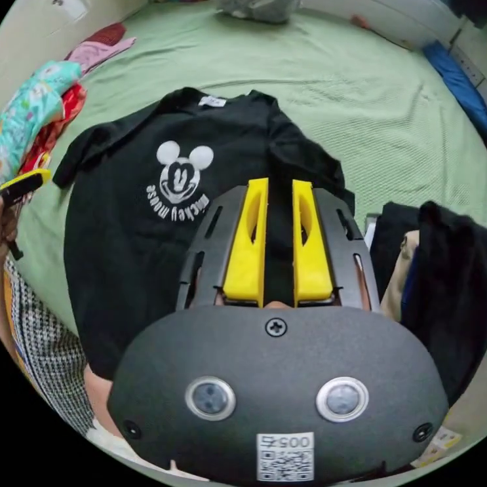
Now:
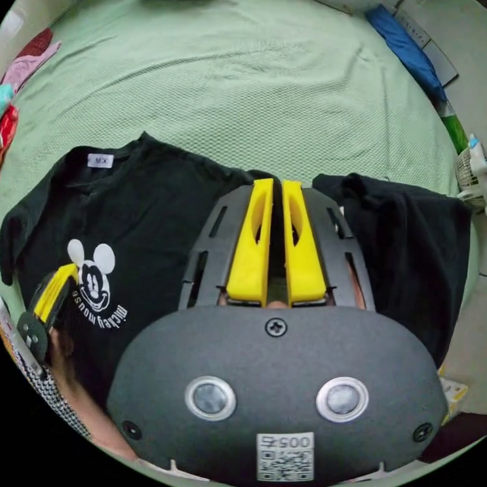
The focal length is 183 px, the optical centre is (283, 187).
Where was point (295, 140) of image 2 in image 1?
[366, 169]
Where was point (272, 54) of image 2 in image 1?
[344, 86]
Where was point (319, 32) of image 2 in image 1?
[384, 67]
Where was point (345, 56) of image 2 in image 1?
[408, 93]
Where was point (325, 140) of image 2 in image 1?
[391, 172]
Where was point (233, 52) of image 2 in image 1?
[309, 80]
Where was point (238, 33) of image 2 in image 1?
[312, 62]
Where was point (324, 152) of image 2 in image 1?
[390, 183]
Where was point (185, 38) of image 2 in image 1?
[264, 60]
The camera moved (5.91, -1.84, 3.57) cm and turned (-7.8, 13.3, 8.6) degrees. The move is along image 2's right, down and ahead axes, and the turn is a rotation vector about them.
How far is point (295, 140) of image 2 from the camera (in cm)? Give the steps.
Same point in image 1: (366, 169)
Lens distortion: too large to triangulate
Depth ~ 38.5 cm
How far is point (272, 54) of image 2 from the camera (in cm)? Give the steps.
Same point in image 1: (344, 86)
Lens distortion: too large to triangulate
Depth ~ 48.4 cm
